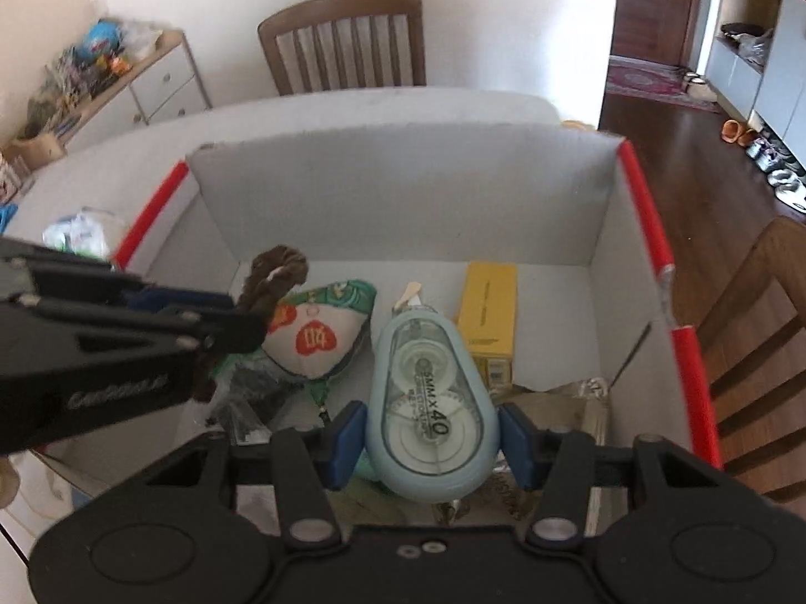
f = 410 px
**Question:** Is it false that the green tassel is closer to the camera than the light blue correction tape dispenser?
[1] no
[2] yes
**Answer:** 2

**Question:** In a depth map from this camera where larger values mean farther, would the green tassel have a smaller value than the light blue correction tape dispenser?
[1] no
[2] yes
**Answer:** 1

